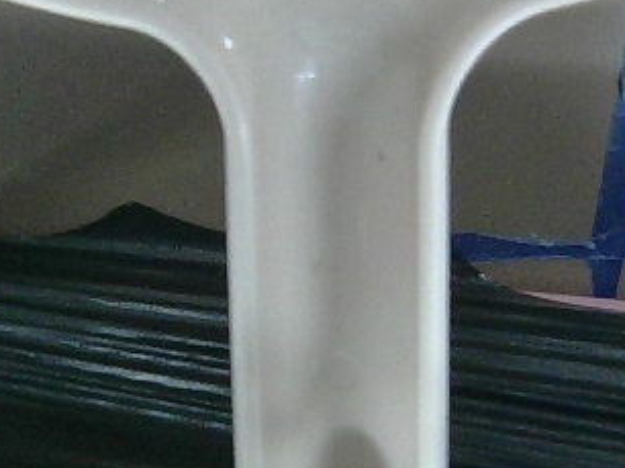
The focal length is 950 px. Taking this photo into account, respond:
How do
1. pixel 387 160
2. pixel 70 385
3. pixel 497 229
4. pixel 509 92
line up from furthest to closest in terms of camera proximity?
pixel 497 229 → pixel 509 92 → pixel 70 385 → pixel 387 160

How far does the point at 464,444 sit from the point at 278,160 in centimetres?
10.5

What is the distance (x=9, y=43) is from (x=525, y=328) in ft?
0.489

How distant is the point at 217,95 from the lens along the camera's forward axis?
0.419 ft

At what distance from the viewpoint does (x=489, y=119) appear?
245 millimetres

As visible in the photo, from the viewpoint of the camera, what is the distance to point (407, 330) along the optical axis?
0.412 ft

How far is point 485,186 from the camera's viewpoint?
0.256 m

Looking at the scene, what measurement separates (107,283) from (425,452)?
0.130 m

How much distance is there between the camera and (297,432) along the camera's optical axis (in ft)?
0.431

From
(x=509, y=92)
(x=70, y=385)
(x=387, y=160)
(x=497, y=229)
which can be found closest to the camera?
(x=387, y=160)

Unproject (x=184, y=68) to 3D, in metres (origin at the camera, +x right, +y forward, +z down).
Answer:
(-0.032, 0.239, -0.041)

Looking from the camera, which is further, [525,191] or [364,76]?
[525,191]

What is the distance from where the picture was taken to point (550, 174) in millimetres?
253

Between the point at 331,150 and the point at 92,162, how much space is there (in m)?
0.144

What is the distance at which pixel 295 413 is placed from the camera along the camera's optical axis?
0.131 m

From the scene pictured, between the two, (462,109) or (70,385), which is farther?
(462,109)

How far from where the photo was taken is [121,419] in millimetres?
201

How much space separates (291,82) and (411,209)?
23 millimetres

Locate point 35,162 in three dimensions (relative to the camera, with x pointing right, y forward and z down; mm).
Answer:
(-75, 255, -19)

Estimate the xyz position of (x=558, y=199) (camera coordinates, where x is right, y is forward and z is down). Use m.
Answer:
(0.065, 0.256, -0.009)

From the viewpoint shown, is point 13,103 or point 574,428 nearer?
point 574,428

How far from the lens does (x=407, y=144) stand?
0.123 meters

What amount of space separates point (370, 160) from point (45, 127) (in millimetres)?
149
